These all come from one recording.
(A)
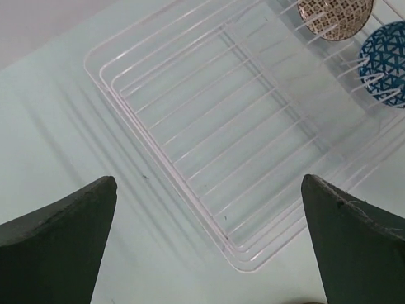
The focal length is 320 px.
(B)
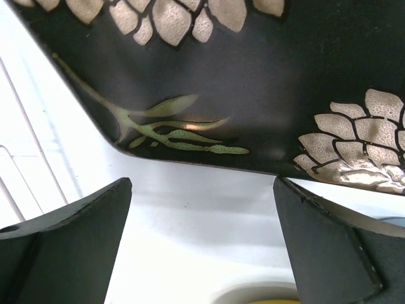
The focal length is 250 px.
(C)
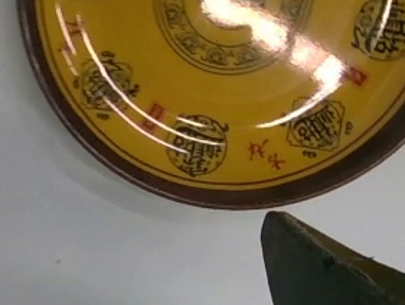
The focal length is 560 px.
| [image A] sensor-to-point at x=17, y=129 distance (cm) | 46 |
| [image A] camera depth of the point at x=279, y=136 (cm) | 45 |
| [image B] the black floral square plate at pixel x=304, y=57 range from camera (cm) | 11 |
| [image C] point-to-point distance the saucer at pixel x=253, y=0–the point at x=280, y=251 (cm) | 9 |
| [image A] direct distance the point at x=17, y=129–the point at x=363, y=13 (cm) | 50 |
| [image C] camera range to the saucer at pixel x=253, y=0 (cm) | 19 |
